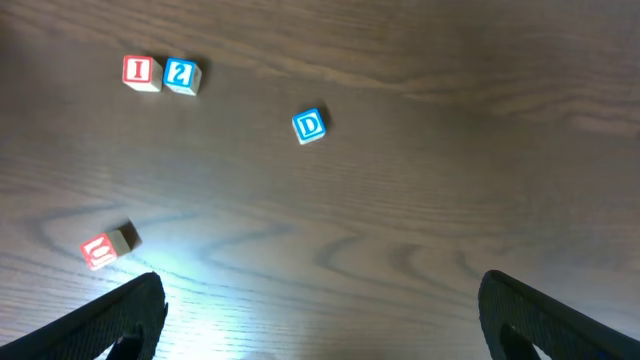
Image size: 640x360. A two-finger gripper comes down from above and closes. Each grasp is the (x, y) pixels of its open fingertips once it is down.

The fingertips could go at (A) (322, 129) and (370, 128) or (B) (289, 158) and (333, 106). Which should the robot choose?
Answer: B

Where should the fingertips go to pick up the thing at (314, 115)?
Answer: [[287, 137], [328, 121]]

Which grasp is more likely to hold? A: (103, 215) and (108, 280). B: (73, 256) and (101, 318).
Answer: A

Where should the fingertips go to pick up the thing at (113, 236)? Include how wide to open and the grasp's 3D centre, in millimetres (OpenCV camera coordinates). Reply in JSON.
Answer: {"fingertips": [[103, 214], [118, 280]], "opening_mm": 75, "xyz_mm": [-232, 77, 361]}

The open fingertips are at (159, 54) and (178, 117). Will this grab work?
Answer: No

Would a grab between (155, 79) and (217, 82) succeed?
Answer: No

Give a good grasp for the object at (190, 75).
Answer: [[184, 108], [189, 53]]

